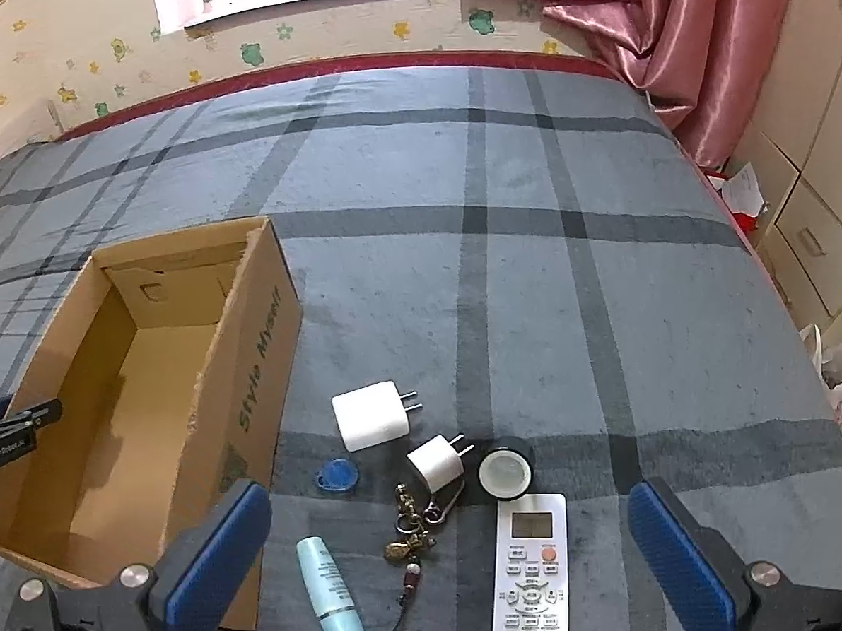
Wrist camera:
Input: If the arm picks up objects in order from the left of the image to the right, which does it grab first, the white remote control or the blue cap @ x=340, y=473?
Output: the blue cap
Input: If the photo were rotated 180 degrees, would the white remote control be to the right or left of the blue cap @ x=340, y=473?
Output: left
